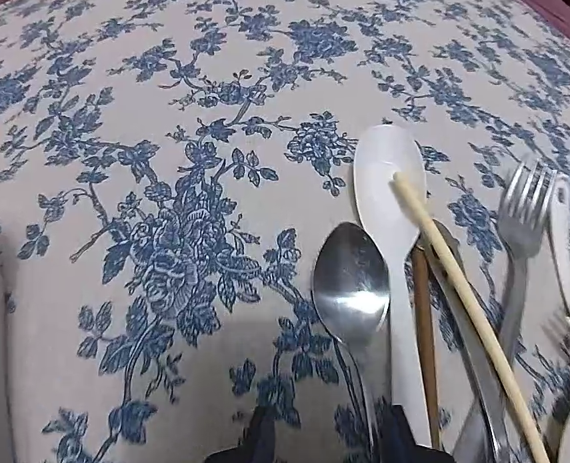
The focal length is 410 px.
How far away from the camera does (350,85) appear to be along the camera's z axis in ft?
0.788

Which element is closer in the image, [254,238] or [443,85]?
[254,238]

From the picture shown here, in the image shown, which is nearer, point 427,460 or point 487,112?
point 427,460

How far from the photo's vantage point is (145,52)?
0.839ft

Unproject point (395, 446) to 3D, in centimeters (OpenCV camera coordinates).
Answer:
(2.7, 5.2, 8.8)

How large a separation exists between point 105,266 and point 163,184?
4.7 centimetres

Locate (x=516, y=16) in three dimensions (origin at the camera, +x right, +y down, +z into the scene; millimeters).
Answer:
(268, -285, 401)

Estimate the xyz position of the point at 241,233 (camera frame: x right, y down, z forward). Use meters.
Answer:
(-0.018, 0.001, 0.168)

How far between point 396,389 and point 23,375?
14.0cm

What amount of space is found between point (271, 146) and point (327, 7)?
0.196m

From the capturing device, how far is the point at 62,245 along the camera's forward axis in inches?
6.33

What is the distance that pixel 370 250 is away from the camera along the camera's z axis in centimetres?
14.8

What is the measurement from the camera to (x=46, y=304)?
0.473 feet

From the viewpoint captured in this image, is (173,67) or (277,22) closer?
(173,67)

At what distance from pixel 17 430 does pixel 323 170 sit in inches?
6.74

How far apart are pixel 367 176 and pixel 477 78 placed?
17.2 cm

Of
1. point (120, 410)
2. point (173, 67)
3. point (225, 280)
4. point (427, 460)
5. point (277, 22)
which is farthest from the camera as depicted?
point (277, 22)

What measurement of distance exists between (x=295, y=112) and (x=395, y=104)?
6.2cm

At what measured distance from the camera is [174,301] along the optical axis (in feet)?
0.487

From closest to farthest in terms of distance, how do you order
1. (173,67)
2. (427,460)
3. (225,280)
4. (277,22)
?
1. (427,460)
2. (225,280)
3. (173,67)
4. (277,22)

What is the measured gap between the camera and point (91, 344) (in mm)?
136

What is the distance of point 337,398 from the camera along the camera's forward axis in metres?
0.130

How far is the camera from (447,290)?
0.155 metres
